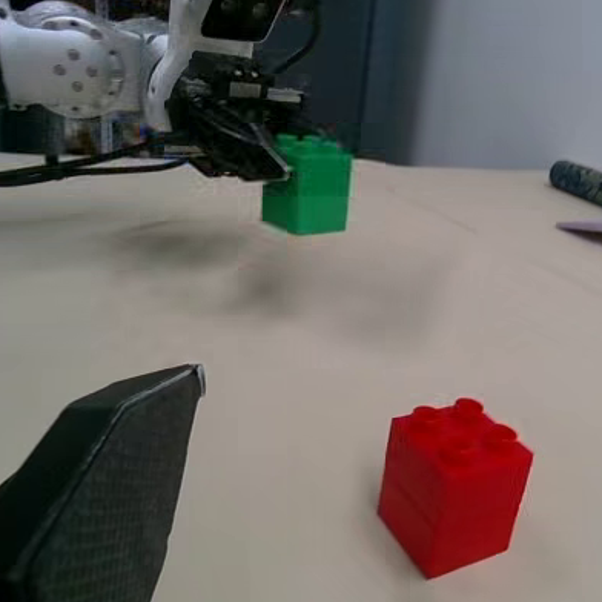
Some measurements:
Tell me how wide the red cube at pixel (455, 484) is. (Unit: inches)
Just about 1.7 in.
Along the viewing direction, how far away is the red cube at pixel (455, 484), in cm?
Looks like 16.3 cm.
